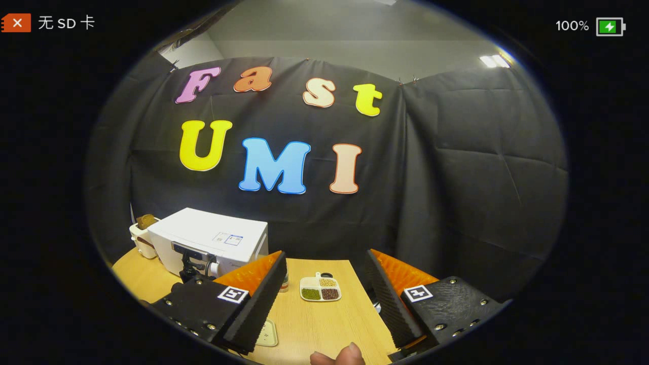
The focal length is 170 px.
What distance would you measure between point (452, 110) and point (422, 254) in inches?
36.01

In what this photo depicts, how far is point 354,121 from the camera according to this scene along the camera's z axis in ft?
2.807

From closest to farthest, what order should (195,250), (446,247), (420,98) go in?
(195,250) → (446,247) → (420,98)

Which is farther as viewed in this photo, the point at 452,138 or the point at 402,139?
the point at 402,139

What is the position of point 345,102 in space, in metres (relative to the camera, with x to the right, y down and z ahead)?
(0.114, -0.562, 0.842)

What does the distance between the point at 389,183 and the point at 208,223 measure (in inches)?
36.49

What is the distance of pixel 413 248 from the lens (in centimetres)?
74.3

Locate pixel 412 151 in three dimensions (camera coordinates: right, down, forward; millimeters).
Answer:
(522, -233, 859)

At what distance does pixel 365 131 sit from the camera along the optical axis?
87.5 cm

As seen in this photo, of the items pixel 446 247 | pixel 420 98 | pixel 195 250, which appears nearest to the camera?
pixel 195 250

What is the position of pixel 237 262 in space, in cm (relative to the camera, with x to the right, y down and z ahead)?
(-23.4, 23.0, 33.9)

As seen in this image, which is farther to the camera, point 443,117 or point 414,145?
point 414,145

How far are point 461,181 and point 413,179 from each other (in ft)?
0.970

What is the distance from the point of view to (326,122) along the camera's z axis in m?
0.816

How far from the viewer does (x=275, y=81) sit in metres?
0.726

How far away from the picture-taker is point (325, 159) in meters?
0.823

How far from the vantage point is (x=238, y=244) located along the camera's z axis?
406mm

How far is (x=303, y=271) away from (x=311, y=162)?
592mm

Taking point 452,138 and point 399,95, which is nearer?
point 452,138

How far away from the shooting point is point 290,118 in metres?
0.767

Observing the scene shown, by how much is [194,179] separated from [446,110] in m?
1.458

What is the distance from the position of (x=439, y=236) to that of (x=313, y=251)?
686 mm

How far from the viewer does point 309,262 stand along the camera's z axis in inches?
27.69
